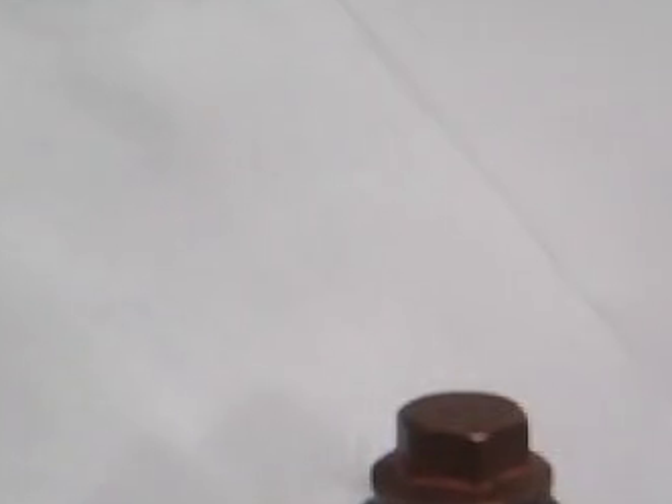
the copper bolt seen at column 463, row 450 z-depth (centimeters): 10.4
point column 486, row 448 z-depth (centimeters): 10.3
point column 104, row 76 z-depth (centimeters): 57.6
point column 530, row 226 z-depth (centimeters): 71.2
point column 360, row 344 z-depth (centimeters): 56.5
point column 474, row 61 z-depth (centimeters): 69.9
